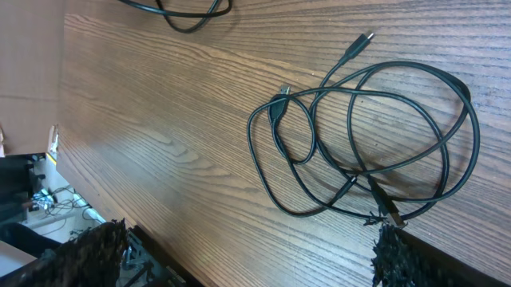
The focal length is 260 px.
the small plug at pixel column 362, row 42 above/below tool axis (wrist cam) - Up: 5.5 centimetres
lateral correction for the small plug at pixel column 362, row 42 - Right
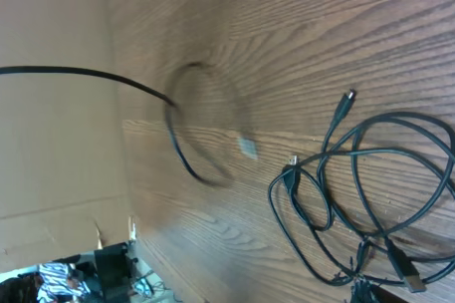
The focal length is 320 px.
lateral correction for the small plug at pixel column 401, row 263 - Right
